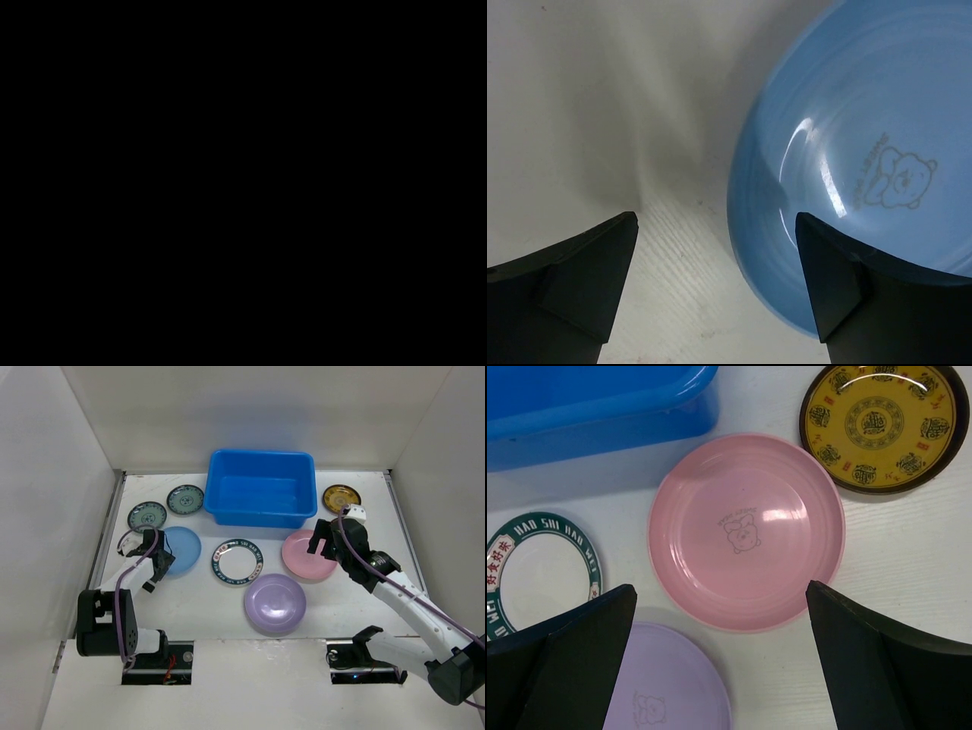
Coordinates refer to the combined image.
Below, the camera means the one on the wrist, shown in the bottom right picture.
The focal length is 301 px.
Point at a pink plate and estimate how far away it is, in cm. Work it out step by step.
Location: (746, 529)
Endpoints: (681, 607), (810, 456)
Apparent size = sqrt((810 - 681)**2 + (607 - 456)**2) = 199 px
Real size ~ 19.9 cm
Depth = focal length * real size / apparent size = 301 * 19.9 / 199 = 30.1 cm
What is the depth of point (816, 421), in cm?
30.3
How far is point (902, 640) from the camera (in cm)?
7.5
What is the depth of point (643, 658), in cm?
33.5
